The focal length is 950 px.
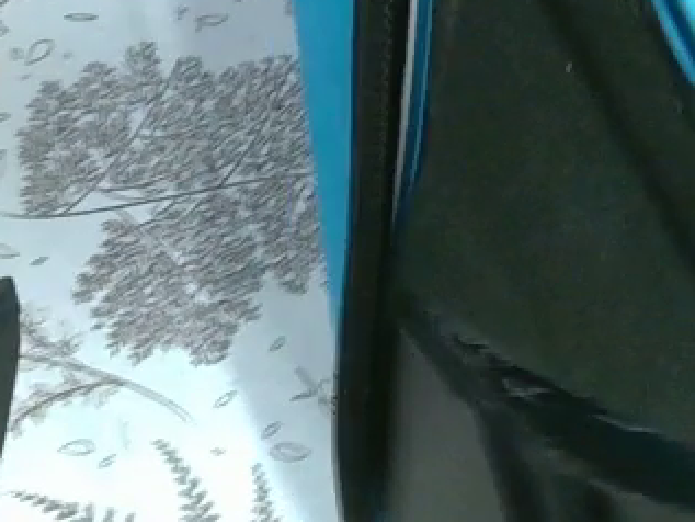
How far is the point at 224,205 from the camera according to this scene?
0.262 meters

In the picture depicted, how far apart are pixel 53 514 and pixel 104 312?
5.9 cm

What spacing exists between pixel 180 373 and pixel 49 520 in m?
0.056

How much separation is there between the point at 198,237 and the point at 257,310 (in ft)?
0.086

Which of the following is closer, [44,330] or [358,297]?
[358,297]

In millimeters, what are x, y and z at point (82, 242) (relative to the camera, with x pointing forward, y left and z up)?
(257, 74, 5)

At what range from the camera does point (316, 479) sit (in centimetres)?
27.1

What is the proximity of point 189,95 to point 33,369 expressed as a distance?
8.8 centimetres

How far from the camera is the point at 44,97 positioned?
253mm

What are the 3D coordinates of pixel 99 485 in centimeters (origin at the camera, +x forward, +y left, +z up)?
(26.3, 7.0, -6.3)

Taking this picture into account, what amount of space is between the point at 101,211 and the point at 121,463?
0.071 meters

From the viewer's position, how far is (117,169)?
0.843 ft

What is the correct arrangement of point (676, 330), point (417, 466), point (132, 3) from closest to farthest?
point (417, 466) < point (676, 330) < point (132, 3)

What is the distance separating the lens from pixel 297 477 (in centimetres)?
27.0

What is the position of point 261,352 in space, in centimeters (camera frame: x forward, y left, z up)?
(26.6, 2.5, -2.5)

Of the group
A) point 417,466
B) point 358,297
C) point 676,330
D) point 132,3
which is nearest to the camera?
point 417,466

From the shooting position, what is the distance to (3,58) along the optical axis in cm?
25.0

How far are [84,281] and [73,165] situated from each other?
3.3 centimetres

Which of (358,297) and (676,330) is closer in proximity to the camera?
(358,297)

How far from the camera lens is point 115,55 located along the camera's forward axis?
25.5 centimetres

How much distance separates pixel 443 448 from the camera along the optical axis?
0.103 metres

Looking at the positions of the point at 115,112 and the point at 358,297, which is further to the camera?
the point at 115,112

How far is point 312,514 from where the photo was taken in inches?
10.69
